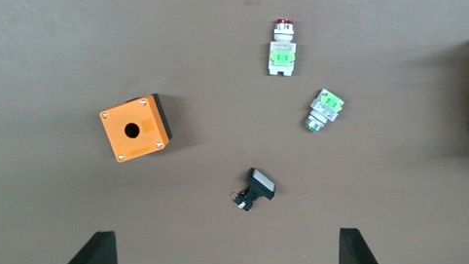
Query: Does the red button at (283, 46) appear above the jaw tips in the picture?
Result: Yes
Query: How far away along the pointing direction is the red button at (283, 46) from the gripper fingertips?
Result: 407 millimeters
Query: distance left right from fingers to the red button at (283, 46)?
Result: Right 53 millimeters
